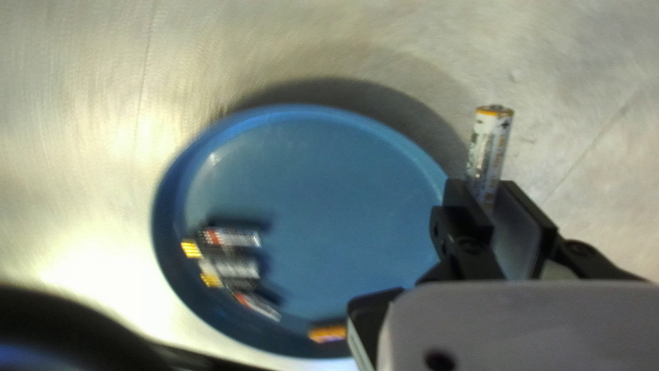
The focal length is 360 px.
[request] What's the camera's distance to the battery seen at (488, 141), in cm? Round it. Leave out the unit.
[reply] 14
[request] How far away does the spot at (379, 175) sit from the point where this was shot, in cm? Round it. Leave out the unit.
[reply] 27
[request] Less than 10 cm between the lens and the spot at (99, 119)?
[reply] No.
[request] Let me know the depth of the spot at (509, 75). I need it in cm. Round it. Leave out the unit.
[reply] 23
